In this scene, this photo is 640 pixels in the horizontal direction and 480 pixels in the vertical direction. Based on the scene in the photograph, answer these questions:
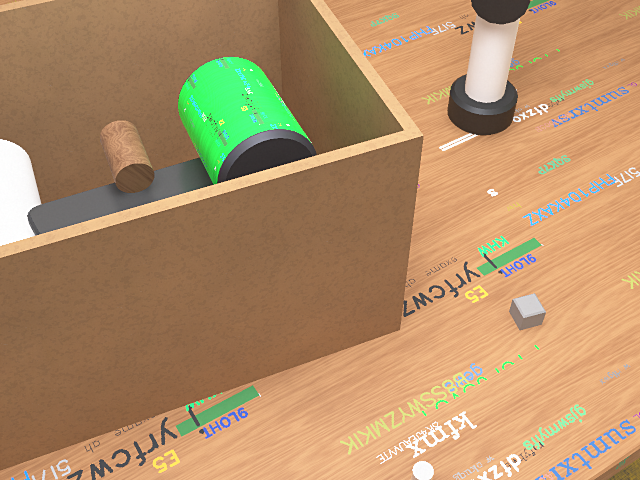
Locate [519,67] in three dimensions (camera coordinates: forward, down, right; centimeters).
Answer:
(94.4, -19.7, 22.7)

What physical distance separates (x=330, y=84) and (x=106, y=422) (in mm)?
315

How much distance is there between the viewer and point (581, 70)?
37.03 inches

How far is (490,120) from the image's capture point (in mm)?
848

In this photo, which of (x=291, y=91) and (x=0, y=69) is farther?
(x=291, y=91)

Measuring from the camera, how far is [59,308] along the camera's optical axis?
1.713 ft

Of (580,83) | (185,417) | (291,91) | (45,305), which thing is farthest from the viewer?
(580,83)

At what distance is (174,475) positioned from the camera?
0.62 meters

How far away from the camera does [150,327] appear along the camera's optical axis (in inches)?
22.49

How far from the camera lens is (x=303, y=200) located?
0.54 m

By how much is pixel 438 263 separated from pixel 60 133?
0.36 metres

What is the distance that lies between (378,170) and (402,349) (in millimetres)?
202

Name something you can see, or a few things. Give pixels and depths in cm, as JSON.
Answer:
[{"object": "block", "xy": [527, 311], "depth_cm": 69.3}, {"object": "cylinder", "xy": [126, 156], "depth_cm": 59.2}]

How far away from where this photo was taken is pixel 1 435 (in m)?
0.59

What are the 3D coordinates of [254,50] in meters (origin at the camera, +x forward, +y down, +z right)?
(0.754, -0.172, -0.060)

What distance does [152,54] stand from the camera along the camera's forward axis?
71.4 cm

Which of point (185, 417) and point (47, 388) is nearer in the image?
point (47, 388)

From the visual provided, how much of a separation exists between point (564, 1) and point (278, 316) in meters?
0.64
